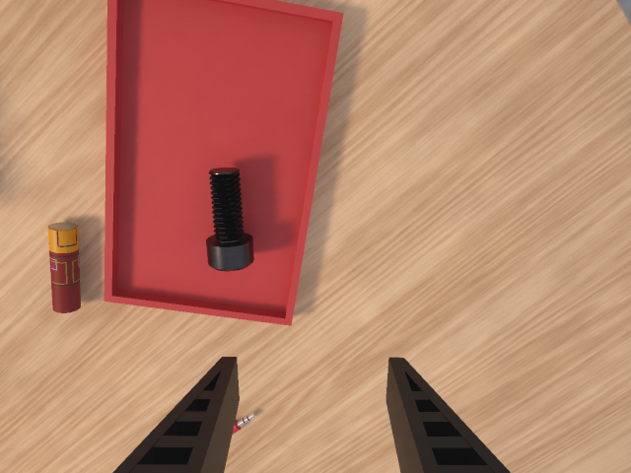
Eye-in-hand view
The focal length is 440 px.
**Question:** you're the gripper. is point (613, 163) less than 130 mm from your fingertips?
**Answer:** no

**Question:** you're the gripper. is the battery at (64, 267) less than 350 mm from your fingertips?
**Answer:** yes

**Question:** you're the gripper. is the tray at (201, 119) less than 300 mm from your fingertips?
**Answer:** yes

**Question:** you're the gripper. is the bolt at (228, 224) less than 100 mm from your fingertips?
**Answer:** no

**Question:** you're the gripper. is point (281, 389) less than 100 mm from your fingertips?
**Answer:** no

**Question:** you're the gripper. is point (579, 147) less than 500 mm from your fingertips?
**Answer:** yes

